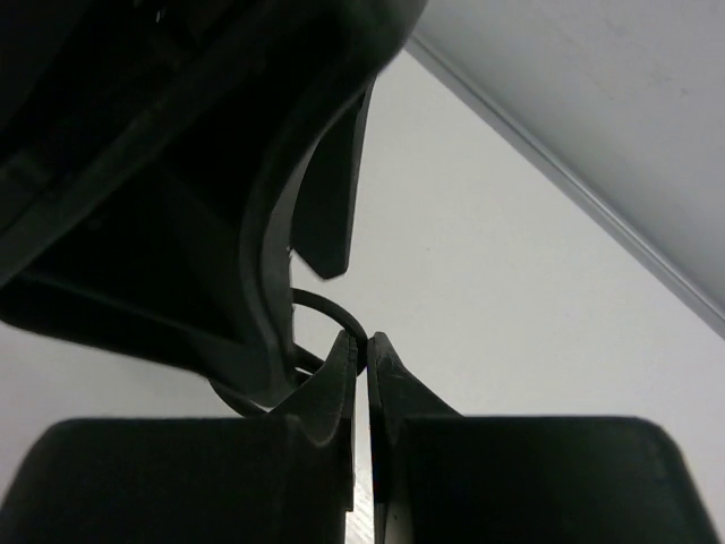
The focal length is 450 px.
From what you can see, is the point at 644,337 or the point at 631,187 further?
the point at 631,187

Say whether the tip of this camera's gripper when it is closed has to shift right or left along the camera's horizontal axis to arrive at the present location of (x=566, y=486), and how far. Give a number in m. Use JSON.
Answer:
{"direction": "right", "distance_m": 0.016}

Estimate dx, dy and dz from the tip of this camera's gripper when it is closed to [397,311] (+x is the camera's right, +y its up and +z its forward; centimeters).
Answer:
(2.9, -1.1, 27.5)

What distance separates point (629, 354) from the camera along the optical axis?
0.466m

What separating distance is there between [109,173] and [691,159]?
1.872 feet

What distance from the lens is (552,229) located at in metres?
0.499

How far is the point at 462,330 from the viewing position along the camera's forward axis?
432 millimetres

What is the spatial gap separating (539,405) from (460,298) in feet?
0.413

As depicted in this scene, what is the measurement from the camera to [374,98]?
1.659 feet

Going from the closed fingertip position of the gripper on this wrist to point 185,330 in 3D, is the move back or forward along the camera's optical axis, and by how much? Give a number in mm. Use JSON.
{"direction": "back", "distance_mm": 42}

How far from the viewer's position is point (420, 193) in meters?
0.476

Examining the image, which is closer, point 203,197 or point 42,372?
point 203,197

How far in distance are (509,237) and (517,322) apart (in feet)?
0.310

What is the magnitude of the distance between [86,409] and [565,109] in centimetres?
57.8

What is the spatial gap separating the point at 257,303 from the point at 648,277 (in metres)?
0.537

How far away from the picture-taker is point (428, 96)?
0.525 m

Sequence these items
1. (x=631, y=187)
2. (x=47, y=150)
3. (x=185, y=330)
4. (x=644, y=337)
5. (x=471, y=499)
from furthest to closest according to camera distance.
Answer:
(x=631, y=187)
(x=644, y=337)
(x=185, y=330)
(x=47, y=150)
(x=471, y=499)

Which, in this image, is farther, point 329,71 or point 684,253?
point 684,253

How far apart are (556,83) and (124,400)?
21.72 inches

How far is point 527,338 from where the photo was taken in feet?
1.461

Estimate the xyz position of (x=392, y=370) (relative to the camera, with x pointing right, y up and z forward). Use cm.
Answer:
(0.6, -2.3, 10.6)

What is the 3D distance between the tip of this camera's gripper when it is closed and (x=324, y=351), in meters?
0.254

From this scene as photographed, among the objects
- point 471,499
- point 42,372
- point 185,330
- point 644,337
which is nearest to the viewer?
point 471,499

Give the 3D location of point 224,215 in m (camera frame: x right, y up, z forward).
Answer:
(-0.026, 0.011, 0.080)

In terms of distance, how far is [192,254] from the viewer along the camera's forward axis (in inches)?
3.55

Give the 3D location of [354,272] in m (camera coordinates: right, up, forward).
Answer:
(-0.013, 0.002, 0.427)

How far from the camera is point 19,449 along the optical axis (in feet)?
1.049
